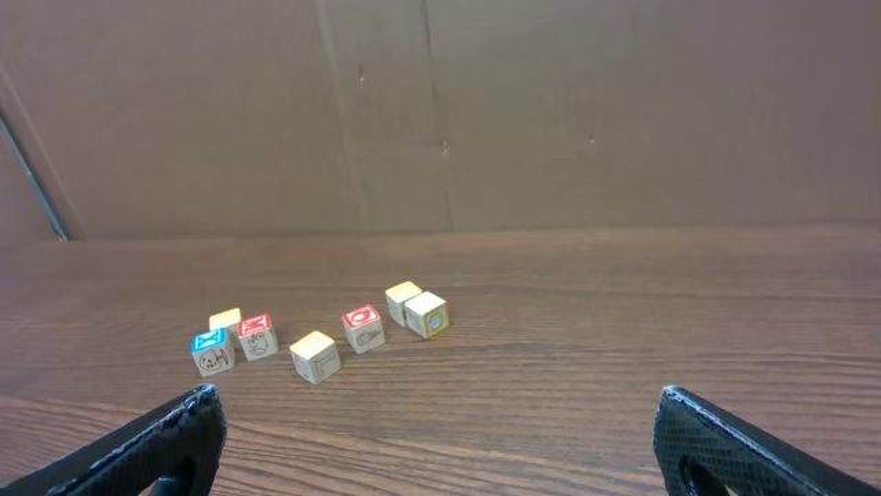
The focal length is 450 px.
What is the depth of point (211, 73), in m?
0.664
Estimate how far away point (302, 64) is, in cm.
61.7
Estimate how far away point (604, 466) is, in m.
0.284
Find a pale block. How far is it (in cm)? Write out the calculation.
Pixel: (313, 350)
Edge pixels: (305, 337), (326, 377)
Apparent size = sqrt((326 - 305)^2 + (377 - 337)^2) = 45 px
Actual size ≈ 4.0 cm
Depth = focal length * actual size / apparent size = 450 * 4.0 / 45 = 40.0 cm
